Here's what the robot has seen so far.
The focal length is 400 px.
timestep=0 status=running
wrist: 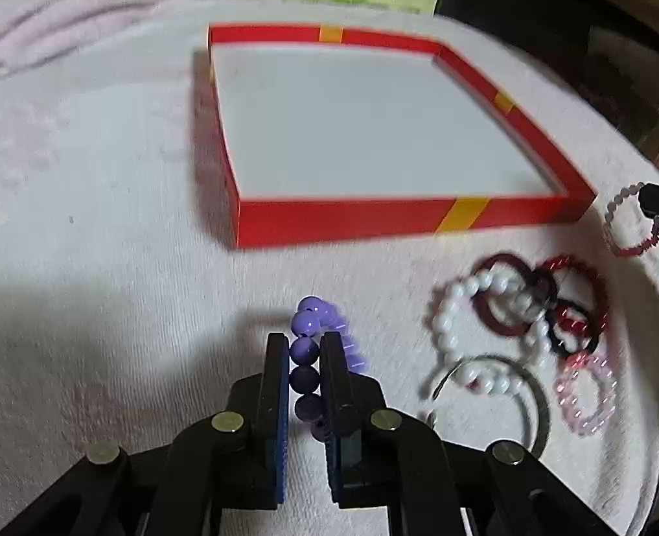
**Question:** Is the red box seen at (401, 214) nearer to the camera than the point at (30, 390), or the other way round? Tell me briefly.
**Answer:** Looks like the point at (30, 390).

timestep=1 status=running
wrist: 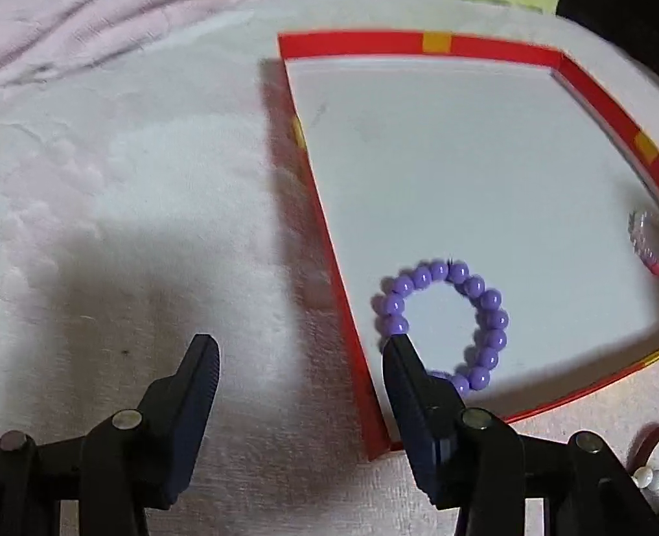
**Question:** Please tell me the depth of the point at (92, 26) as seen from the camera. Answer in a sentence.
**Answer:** It's roughly 29.5 cm from the lens.

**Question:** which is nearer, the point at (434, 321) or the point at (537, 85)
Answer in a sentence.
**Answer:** That would be the point at (434, 321).

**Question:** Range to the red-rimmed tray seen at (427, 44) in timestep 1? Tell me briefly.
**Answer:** Maybe 26.9 cm.

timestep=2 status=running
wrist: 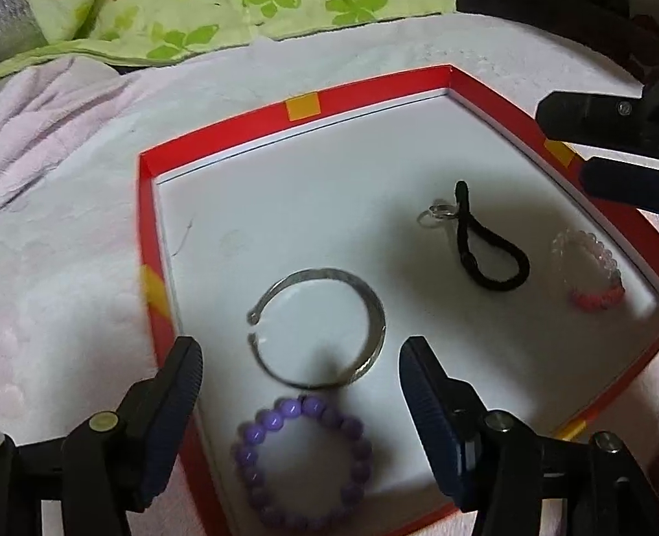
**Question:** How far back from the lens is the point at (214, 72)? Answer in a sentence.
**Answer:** It's 40.7 cm away.

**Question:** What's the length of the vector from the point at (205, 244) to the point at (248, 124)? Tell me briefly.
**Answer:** approx 10.2 cm

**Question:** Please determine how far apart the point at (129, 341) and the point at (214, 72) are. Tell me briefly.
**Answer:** approx 34.3 cm

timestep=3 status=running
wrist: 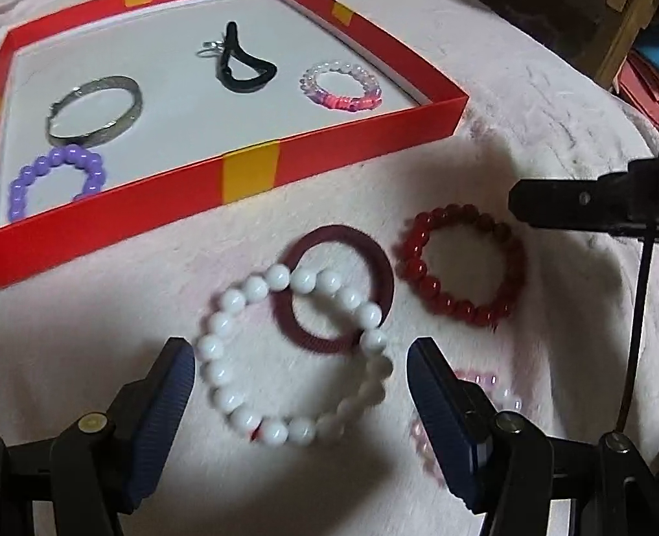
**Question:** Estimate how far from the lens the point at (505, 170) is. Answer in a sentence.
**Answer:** The depth is 21.9 cm.

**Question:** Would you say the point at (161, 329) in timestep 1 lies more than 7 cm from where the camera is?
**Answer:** yep

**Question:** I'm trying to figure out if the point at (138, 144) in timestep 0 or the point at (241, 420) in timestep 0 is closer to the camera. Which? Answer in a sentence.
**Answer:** The point at (241, 420) in timestep 0 is closest.

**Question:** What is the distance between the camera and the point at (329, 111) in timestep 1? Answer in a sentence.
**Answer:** I'd estimate 23.2 cm.

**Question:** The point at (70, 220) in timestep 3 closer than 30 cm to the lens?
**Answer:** yep

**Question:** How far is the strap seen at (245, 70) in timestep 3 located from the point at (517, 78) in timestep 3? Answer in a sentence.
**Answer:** The distance is about 25.3 cm.

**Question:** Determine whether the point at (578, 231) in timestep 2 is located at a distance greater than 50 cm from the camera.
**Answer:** nope

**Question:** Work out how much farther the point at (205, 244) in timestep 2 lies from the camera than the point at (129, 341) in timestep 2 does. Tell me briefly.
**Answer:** 3.1 cm.

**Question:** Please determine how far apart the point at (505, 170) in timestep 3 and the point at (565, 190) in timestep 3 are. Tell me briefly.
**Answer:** Around 8.8 cm.

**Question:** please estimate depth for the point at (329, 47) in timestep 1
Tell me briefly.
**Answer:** Approximately 25.8 cm.

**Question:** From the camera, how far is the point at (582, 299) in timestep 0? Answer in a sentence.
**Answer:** It's 21.9 cm away.

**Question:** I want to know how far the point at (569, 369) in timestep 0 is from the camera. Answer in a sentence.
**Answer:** It's roughly 18.7 cm from the lens.

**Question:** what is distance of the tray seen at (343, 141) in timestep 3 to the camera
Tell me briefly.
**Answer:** Approximately 17.9 cm.

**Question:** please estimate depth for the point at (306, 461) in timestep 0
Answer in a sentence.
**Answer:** The point at (306, 461) in timestep 0 sits about 14.3 cm away.

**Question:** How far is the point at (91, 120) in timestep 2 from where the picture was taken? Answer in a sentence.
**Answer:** I'd estimate 36.0 cm.

